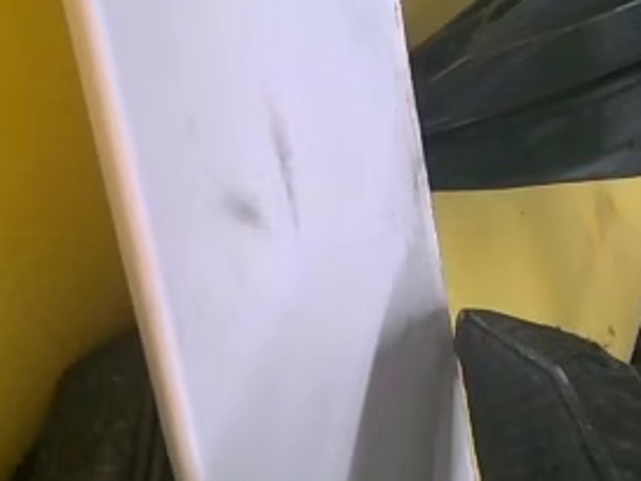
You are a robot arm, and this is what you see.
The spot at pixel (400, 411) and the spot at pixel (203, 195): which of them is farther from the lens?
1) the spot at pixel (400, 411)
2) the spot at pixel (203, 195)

1

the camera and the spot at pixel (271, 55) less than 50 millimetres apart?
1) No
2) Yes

1

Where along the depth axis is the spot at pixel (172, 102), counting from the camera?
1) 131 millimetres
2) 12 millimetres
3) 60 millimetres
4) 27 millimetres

3

